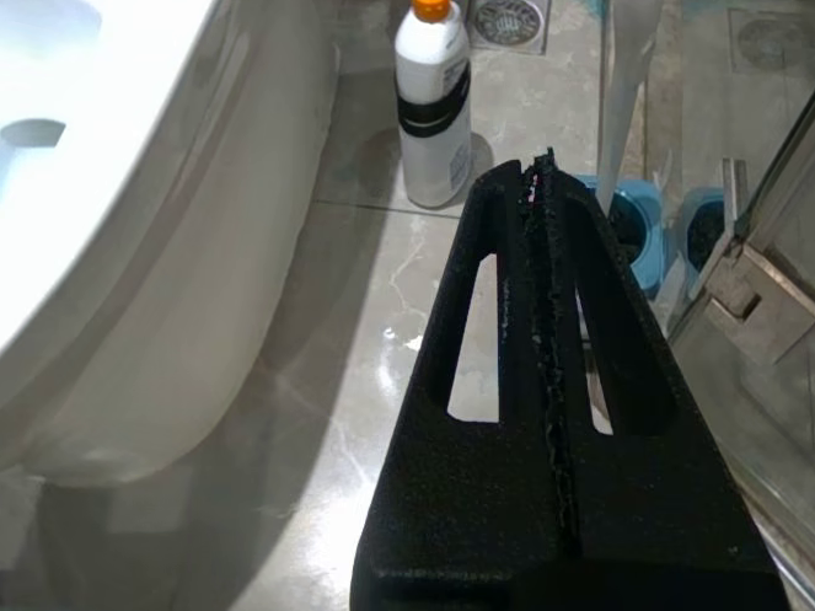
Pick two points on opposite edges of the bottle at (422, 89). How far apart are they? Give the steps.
Real span ≈ 6.7 cm
Opposite edges: (396, 90), (469, 89)
Apparent span = √((469 - 396)² + (90 - 89)²) = 73 px
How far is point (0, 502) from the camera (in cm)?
70.7
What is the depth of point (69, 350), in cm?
38.2
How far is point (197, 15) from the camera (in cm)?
43.0
